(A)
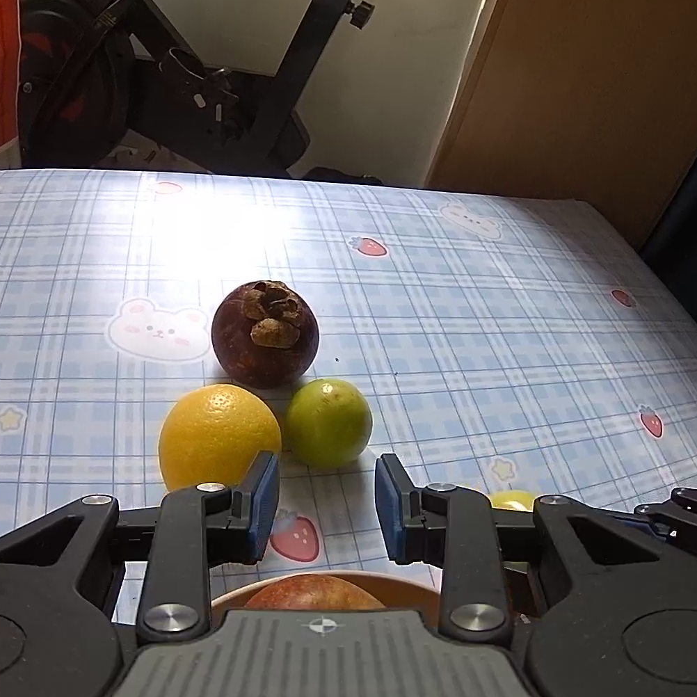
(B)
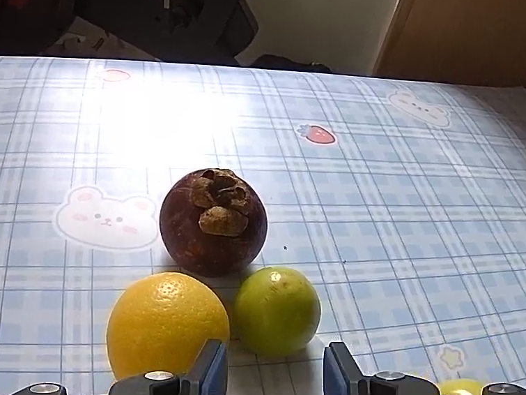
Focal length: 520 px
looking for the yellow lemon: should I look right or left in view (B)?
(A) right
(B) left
(B) left
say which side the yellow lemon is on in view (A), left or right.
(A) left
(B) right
(A) left
